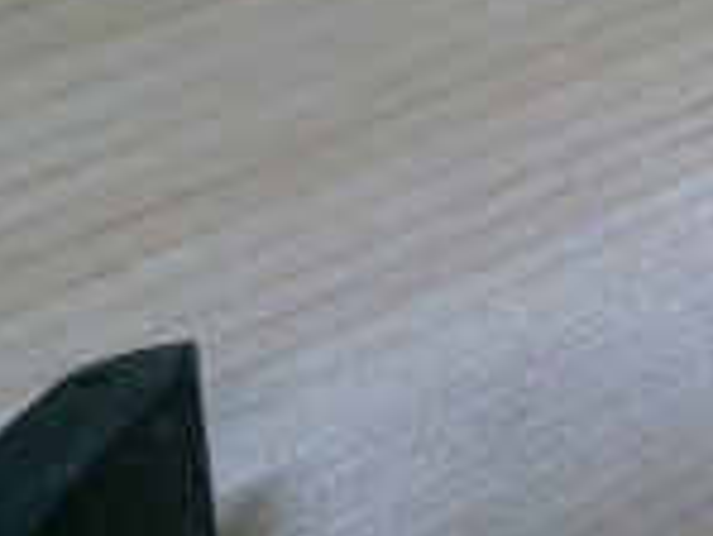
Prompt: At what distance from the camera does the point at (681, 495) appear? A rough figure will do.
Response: 102 mm

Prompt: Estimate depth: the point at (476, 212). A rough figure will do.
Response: 123 mm

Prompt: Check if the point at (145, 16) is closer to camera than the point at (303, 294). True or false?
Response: false

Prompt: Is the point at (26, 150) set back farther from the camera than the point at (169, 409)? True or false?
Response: true

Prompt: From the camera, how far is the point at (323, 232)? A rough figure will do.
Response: 125 mm

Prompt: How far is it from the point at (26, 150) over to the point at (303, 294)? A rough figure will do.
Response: 42 mm

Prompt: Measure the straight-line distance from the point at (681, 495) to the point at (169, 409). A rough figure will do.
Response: 52 mm

